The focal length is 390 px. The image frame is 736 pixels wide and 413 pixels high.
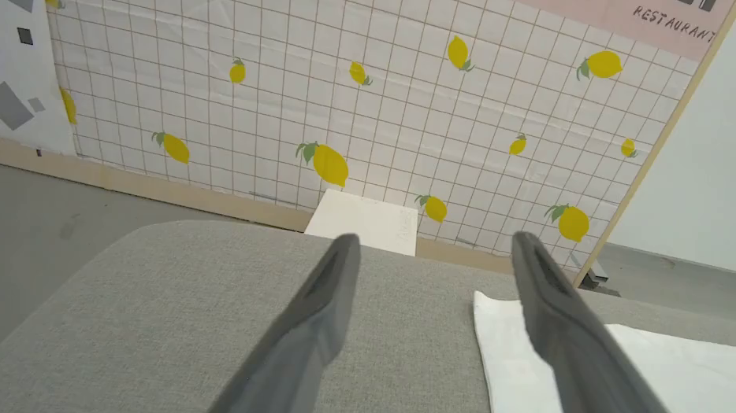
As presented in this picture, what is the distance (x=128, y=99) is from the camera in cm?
88.9

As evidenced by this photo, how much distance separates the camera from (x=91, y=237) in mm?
907

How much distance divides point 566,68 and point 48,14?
101.4 cm

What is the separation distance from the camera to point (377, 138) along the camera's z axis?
0.853 m

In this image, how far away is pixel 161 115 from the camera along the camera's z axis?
0.897 meters

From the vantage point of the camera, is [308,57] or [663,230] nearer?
[308,57]

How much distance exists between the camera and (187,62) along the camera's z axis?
82.8 centimetres

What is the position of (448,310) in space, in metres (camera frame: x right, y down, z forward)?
(0.073, 0.094, 0.343)

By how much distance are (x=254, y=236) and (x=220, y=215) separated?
25.56 inches

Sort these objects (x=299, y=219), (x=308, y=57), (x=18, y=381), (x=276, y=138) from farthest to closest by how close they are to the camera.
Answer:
(x=299, y=219), (x=276, y=138), (x=308, y=57), (x=18, y=381)

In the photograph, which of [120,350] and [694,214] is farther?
[694,214]

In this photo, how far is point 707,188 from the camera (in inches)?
38.29

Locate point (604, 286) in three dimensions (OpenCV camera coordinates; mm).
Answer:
(667, 227, 1015)

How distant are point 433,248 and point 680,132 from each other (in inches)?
28.10

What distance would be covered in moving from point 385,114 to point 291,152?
23.0 cm

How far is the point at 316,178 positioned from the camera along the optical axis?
0.924 meters

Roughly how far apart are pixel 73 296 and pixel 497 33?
0.731m

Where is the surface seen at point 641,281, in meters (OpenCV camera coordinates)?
(0.827, 0.227, 1.070)

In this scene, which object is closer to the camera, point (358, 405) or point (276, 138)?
point (358, 405)

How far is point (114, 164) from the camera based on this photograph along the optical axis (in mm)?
982

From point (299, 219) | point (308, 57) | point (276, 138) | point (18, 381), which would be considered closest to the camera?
point (18, 381)

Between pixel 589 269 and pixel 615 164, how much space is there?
291 mm

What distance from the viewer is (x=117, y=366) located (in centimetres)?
26.0
